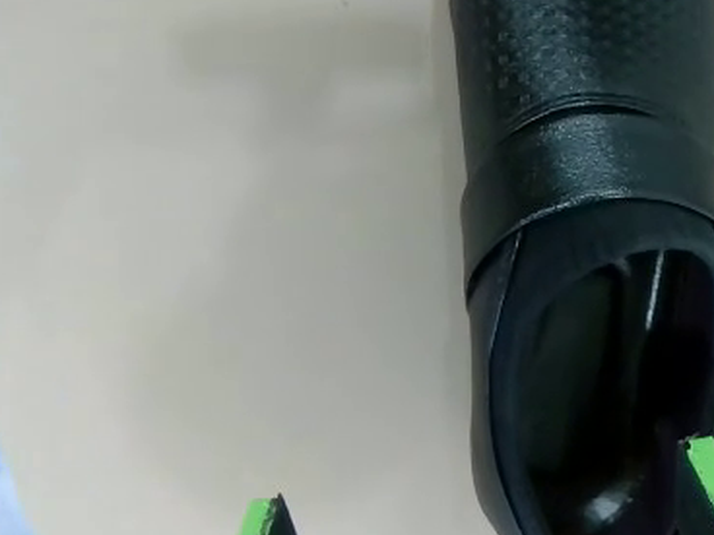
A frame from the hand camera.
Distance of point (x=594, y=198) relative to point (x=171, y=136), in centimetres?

approx. 15.2 centimeters

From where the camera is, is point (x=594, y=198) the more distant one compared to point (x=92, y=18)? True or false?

false

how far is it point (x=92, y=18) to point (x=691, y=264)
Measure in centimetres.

approx. 20.6 centimeters

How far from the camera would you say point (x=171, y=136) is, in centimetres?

approx. 23.8 centimeters

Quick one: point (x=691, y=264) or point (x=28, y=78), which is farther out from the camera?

point (x=28, y=78)

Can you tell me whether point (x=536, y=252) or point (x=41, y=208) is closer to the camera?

point (x=536, y=252)

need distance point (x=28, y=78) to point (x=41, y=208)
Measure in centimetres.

approx. 4.8 centimeters

